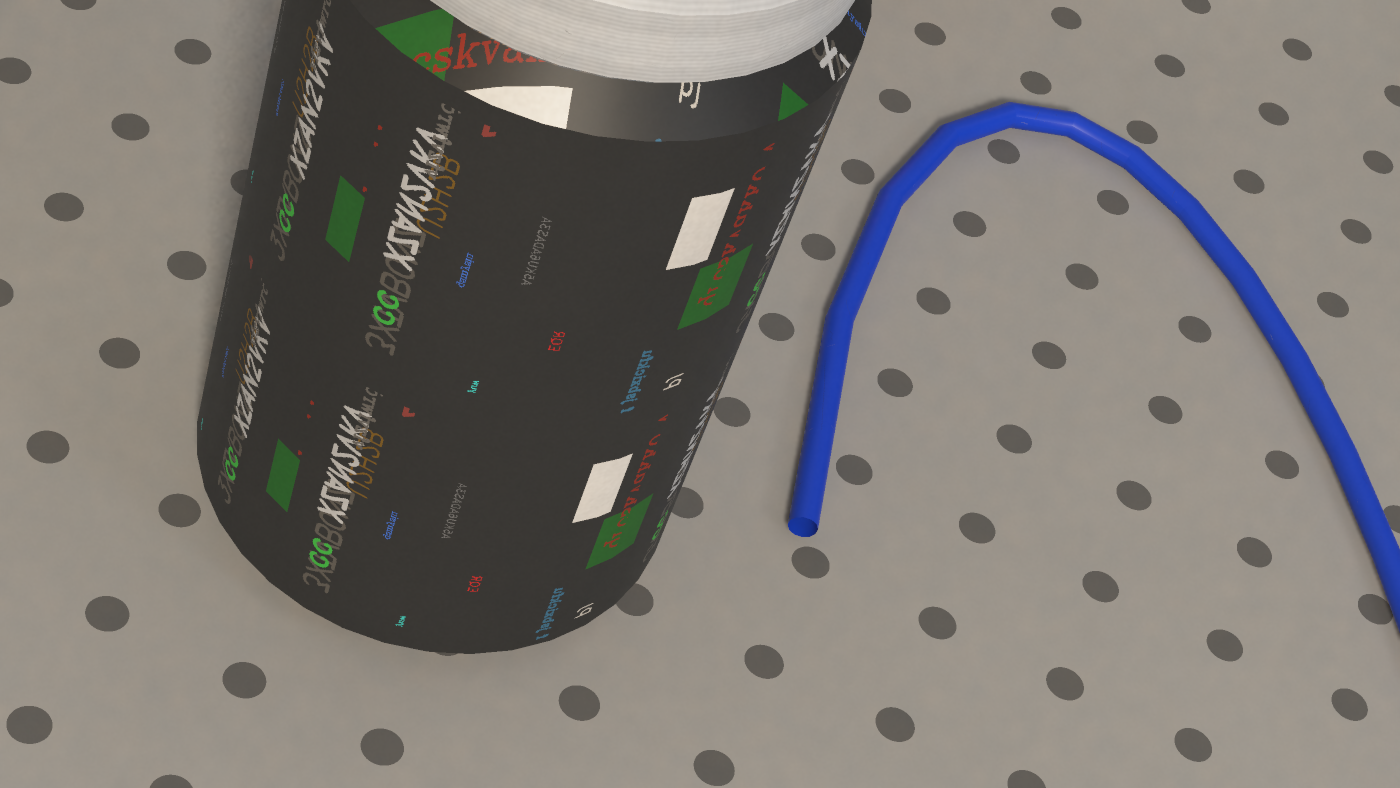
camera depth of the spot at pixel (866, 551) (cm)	46.5
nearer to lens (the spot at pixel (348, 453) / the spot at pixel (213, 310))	spot at pixel (348, 453)
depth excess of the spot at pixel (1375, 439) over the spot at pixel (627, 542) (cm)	9.2
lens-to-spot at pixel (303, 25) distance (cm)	36.1
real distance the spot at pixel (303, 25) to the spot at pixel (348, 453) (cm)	6.4
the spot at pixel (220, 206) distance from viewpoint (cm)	47.7
